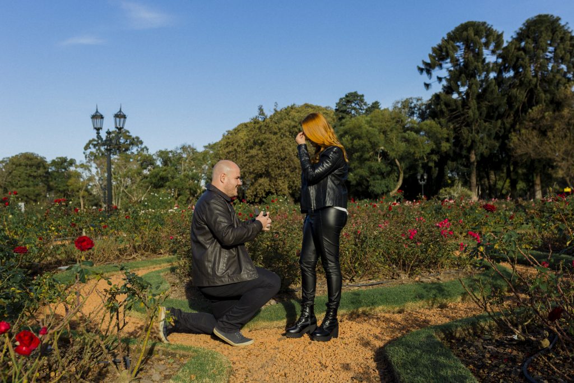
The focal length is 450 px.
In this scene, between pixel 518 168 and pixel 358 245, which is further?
pixel 518 168

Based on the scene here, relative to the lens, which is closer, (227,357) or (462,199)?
(227,357)

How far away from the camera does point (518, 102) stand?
34.3 meters

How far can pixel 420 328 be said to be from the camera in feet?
14.4

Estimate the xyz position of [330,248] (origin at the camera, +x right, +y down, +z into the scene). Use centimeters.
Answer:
(39, 51, 400)

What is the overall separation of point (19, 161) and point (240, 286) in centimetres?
5542

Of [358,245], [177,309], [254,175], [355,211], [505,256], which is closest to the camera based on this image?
[505,256]

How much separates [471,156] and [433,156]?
293cm

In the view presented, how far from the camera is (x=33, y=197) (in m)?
48.7

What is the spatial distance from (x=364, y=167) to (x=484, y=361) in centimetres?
3358

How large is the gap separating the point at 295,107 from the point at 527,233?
3681 centimetres

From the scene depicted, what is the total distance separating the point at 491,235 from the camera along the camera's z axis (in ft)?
10.9

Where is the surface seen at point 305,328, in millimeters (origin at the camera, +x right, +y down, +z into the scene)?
(171, 1287, 4199)

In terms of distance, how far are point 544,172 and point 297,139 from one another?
124 ft

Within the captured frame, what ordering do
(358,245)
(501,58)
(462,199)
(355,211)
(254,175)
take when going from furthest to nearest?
1. (501,58)
2. (254,175)
3. (462,199)
4. (355,211)
5. (358,245)

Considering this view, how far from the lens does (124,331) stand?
4578mm

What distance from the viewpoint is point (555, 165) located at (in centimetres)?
3039

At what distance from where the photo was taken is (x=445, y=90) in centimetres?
3775

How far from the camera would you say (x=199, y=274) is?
3.91 meters

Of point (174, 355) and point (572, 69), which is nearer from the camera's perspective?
point (174, 355)

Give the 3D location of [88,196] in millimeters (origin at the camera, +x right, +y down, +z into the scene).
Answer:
(-20978, 533, 47125)

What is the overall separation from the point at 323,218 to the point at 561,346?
2007 mm

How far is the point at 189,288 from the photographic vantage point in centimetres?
613
